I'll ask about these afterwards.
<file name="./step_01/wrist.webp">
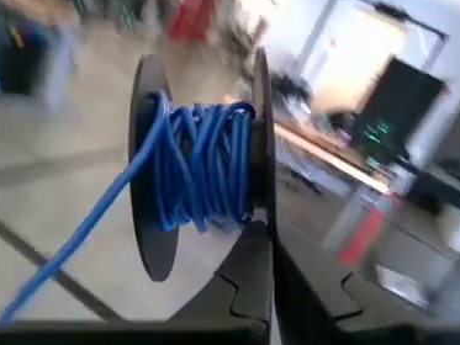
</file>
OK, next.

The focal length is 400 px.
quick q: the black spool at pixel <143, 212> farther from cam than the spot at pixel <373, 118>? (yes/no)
no

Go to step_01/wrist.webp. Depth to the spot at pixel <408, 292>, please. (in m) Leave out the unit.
2.82

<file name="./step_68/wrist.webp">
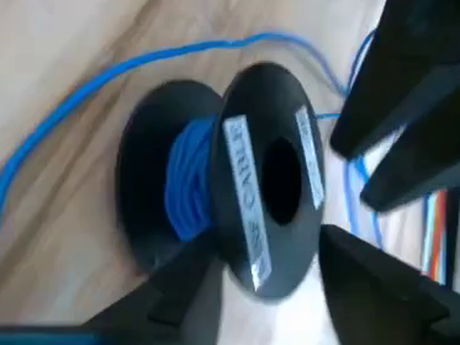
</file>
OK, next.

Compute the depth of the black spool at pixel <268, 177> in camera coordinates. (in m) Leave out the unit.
0.11

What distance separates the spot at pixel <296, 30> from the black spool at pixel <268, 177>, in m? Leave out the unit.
0.11

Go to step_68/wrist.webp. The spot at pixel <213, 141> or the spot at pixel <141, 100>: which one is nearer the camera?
spot at pixel <213, 141>

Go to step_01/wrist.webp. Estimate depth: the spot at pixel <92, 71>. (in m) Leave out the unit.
4.52

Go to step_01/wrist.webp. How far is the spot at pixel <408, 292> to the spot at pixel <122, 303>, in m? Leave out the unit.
2.07

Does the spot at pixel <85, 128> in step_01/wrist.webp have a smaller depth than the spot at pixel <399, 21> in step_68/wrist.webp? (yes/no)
no

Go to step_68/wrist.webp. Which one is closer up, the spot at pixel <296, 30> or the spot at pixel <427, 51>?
spot at pixel <427, 51>

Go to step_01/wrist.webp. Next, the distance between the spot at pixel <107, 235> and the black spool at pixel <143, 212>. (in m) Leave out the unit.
2.13

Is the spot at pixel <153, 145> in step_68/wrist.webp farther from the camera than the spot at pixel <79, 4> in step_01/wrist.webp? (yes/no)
no

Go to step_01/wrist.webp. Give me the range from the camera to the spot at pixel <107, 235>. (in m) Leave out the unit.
2.13

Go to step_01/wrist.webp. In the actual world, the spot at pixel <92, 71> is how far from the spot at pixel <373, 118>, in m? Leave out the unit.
3.15

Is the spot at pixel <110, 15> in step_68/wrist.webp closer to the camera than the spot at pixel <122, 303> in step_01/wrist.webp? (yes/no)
yes

